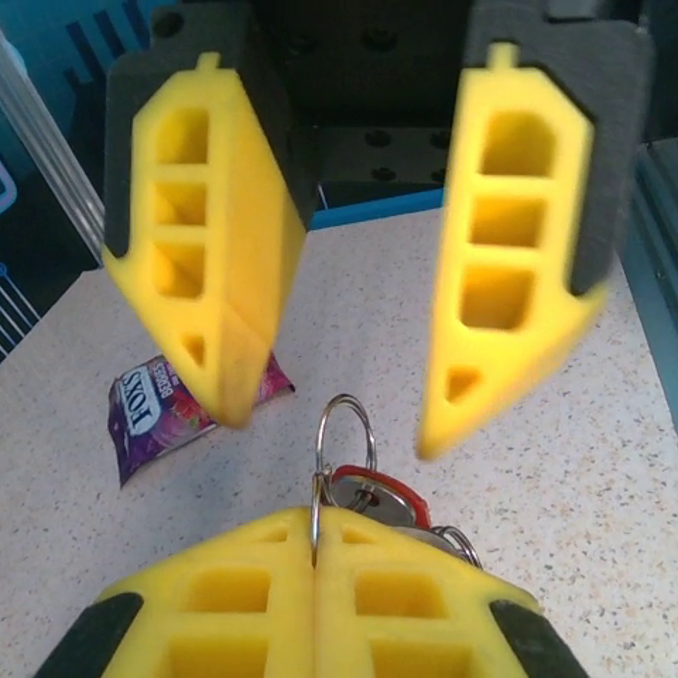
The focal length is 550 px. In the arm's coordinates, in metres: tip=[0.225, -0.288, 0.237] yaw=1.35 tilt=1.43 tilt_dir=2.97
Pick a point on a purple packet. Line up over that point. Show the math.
Purple packet: pixel (160, 410)
Going straight down, the gripper lands: below the image
Gap right in the image ≈ -0.200 m
Gap up in the image ≈ 0.282 m
Image right, in the arm's axes = (cos(yaw), sin(yaw)) = (cos(1.35), sin(1.35)) = (0.219, 0.976)
Image up, in the arm's axes = (-sin(yaw), cos(yaw)) = (-0.976, 0.219)
Move = gap right × image right + gap up × image up = -0.200 × (0.219, 0.976) + 0.282 × (-0.976, 0.219) = (-0.319, -0.133) m
New position = tip + move = (0.225, -0.288) + (-0.319, -0.133) = (-0.094, -0.421) m
Length of the move = √((-0.319)² + (-0.133)²) = 0.346 m
Lined up before the move (within 0.02 m)? 0.346 ≥ 0.02, so no
